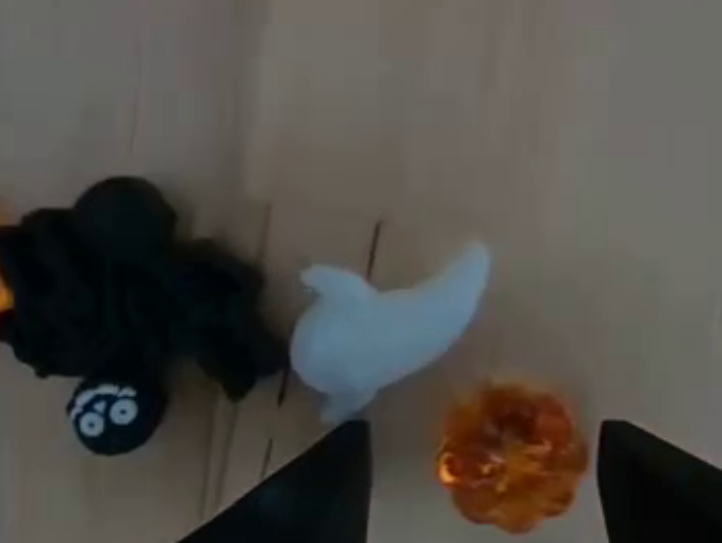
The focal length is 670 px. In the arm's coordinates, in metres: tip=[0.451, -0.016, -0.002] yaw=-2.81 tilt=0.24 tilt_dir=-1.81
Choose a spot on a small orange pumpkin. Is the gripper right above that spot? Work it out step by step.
Small orange pumpkin: pixel (512, 455)
Where the gripper would land: (479, 446)
Gap right in the picture ~ 0.004 m
Gap up in the picture ~ 0.002 m
Picture right, in the arm's axes = (cos(yaw), sin(yaw)) = (cos(-2.81), sin(-2.81)) = (-0.946, -0.326)
Picture up, in the arm's axes = (-sin(yaw), cos(yaw)) = (0.326, -0.946)
Move = gap right * picture right + gap up * picture up = 0.004 * (-0.946, -0.326) + 0.002 * (0.326, -0.946) = (-0.003, -0.003) m
Goal = tip + move = (0.451, -0.016) + (-0.003, -0.003) = (0.448, -0.019) m
Distance to move = sqrt((-0.003)**2 + (-0.003)**2) = 0.004 m
Lined up (within 0.02 m)? 0.004 < 0.02, so yes
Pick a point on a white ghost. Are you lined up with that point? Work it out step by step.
White ghost: pixel (380, 331)
Where the gripper would land: (479, 446)
Gap right in the picture ~ -0.016 m
Gap up in the picture ~ 0.020 m
Picture right, in the arm's axes = (cos(yaw), sin(yaw)) = (cos(-2.81), sin(-2.81)) = (-0.946, -0.326)
Picture up, in the arm's axes = (-sin(yaw), cos(yaw)) = (0.326, -0.946)
Move = gap right * picture right + gap up * picture up = -0.016 * (-0.946, -0.326) + 0.020 * (0.326, -0.946) = (0.022, -0.014) m
Goal = tip + move = (0.451, -0.016) + (0.022, -0.014) = (0.473, -0.030) m
Distance to move = sqrt(0.022**2 + (-0.014)**2) = 0.026 m
Lined up (within 0.02 m)? 0.026 >= 0.02, so no
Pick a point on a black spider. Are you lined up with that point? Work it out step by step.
Black spider: pixel (124, 300)
Where the gripper would land: (479, 446)
Gap right in the picture ~ -0.051 m
Gap up in the picture ~ 0.026 m
Picture right, in the arm's axes = (cos(yaw), sin(yaw)) = (cos(-2.81), sin(-2.81)) = (-0.946, -0.326)
Picture up, in the arm's axes = (-sin(yaw), cos(yaw)) = (0.326, -0.946)
Move = gap right * picture right + gap up * picture up = -0.051 * (-0.946, -0.326) + 0.026 * (0.326, -0.946) = (0.057, -0.008) m
Goal = tip + move = (0.451, -0.016) + (0.057, -0.008) = (0.508, -0.024) m
Distance to move = sqrt(0.057**2 + (-0.008)**2) = 0.058 m
Lined up (within 0.02 m)? 0.058 >= 0.02, so no
